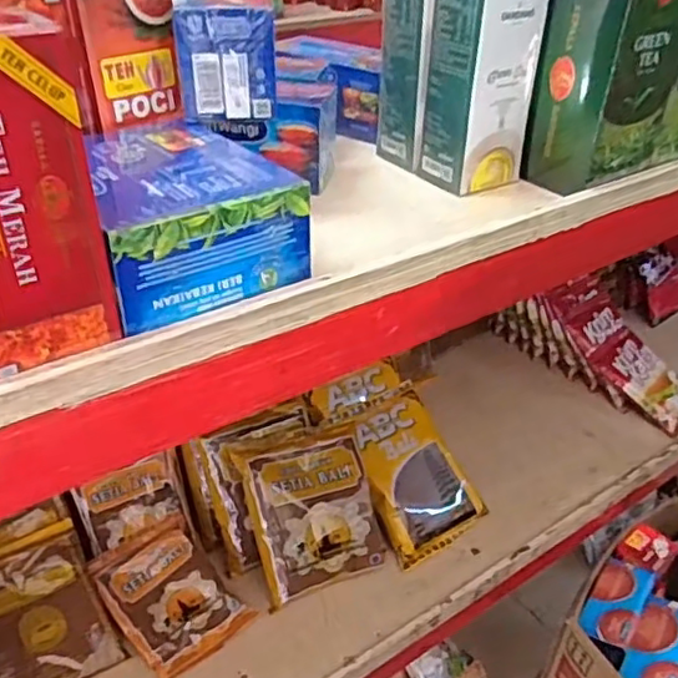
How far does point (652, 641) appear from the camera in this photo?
2.467ft

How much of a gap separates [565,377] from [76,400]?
33.05 inches

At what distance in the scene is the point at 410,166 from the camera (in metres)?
0.564

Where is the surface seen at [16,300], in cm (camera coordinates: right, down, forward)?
(-13.2, -1.5, 30.1)

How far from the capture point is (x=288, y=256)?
1.268 ft

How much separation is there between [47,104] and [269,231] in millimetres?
123

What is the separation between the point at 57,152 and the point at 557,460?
746 millimetres

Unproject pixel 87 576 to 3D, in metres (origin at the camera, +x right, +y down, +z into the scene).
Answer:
(-0.236, 0.223, 0.658)

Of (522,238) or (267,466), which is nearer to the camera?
(522,238)

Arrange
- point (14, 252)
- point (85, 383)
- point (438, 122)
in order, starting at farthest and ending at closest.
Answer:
1. point (438, 122)
2. point (85, 383)
3. point (14, 252)

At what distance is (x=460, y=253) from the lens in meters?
0.451

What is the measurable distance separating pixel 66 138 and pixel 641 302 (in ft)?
3.465

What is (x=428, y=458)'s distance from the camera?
2.577 ft

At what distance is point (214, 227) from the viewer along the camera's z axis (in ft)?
1.141

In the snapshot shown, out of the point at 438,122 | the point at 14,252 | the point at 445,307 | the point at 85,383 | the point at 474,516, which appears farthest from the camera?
the point at 474,516

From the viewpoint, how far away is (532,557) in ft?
2.473

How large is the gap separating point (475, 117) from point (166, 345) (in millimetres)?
278

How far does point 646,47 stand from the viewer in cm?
48.9

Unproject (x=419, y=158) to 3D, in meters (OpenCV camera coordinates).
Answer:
(0.061, -0.133, 0.553)

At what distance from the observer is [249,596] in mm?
711

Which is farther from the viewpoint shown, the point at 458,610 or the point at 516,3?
the point at 458,610

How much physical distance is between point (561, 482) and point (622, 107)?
482mm

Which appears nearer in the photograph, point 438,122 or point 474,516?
point 438,122
